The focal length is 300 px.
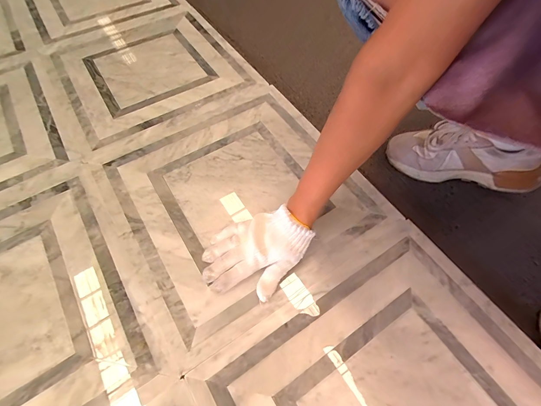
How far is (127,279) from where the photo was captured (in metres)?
0.433

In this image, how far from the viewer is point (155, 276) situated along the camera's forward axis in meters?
0.434

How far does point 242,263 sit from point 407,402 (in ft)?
0.868

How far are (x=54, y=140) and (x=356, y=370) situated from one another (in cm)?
65.2

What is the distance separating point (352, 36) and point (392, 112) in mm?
566

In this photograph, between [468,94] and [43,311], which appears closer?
[468,94]

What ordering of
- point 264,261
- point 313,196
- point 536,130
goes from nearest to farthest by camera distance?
1. point 536,130
2. point 313,196
3. point 264,261

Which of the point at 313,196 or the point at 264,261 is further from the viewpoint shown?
the point at 264,261

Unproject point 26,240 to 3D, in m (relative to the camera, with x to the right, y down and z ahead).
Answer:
(-0.385, 0.059, 0.466)

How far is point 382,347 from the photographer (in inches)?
15.28

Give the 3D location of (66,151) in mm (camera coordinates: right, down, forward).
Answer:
(-381, -96, 553)

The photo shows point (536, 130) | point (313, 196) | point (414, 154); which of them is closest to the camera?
point (536, 130)

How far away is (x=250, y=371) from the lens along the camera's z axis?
0.372 metres

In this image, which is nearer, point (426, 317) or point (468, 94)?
point (468, 94)

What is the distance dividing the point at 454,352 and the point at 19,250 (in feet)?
2.095

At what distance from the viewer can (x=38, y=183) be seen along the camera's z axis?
1.704ft

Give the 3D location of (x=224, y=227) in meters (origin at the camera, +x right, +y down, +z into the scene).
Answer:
(-0.074, 0.039, 0.472)

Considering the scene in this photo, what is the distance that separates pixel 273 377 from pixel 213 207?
26.3cm

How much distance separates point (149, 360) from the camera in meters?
0.379

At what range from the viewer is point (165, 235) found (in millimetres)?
470

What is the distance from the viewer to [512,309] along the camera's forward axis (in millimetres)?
427

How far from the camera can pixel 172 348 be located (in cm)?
38.6

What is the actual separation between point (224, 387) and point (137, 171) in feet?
1.236
